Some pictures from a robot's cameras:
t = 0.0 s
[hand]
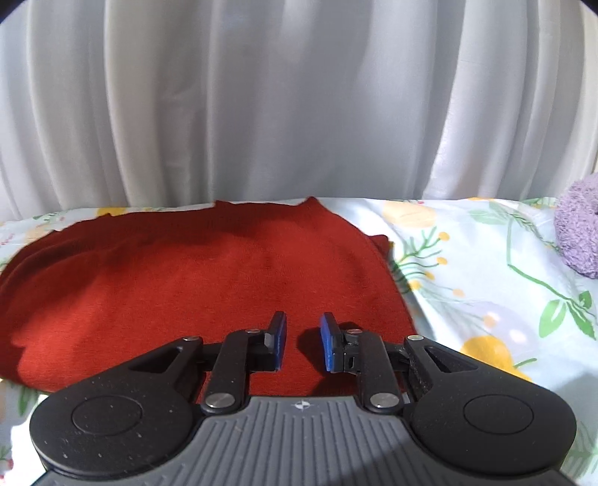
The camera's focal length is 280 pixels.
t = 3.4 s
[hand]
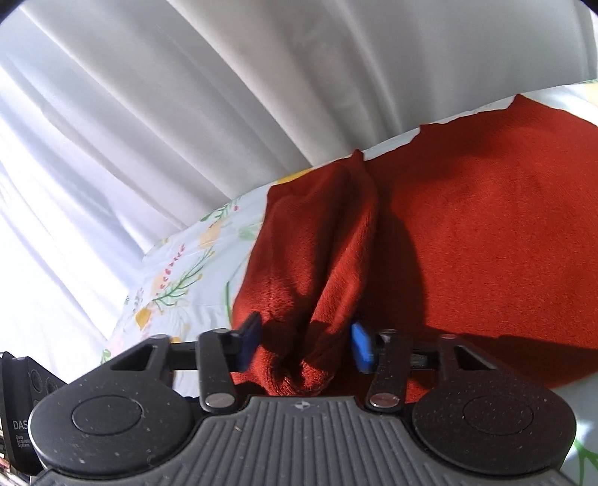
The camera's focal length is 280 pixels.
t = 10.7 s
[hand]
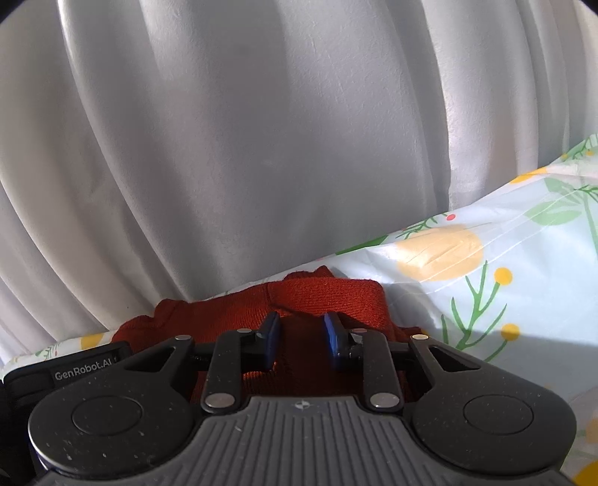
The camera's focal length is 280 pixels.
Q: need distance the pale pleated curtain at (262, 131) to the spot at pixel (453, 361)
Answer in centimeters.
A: 24.5 cm
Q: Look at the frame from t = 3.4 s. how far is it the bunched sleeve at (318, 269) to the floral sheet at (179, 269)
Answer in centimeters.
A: 39.1 cm
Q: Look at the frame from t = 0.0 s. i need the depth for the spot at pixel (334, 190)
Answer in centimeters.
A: 43.4 cm
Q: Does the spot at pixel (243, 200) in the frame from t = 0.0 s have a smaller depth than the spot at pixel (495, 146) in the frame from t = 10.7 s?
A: no
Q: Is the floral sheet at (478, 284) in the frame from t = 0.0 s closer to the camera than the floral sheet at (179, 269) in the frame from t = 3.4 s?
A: yes
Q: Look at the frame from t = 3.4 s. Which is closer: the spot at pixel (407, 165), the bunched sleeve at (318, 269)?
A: the bunched sleeve at (318, 269)
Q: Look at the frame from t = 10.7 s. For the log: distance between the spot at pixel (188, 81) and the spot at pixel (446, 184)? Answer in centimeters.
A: 29.4 cm
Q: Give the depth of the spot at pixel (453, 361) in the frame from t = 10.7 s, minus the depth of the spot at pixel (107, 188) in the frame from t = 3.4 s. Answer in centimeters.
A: -46.4 cm
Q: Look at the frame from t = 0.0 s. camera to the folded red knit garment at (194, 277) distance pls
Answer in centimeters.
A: 23.2 cm
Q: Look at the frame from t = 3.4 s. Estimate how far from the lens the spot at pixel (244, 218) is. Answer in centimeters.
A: 42.1 cm
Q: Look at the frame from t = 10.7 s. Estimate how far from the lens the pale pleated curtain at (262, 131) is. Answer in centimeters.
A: 24.6 cm
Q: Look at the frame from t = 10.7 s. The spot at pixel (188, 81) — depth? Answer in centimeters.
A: 20.6 cm
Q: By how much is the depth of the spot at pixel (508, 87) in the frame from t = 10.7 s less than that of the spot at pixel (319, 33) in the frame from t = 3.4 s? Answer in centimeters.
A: 5.4 cm
